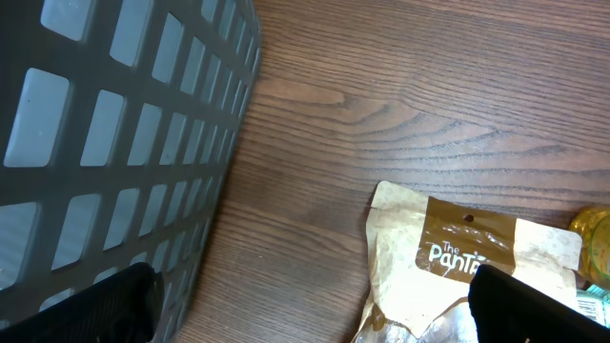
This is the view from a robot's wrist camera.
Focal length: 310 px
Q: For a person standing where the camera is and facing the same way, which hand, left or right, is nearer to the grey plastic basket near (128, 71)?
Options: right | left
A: left
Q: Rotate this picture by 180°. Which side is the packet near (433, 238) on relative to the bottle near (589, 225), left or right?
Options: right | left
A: right
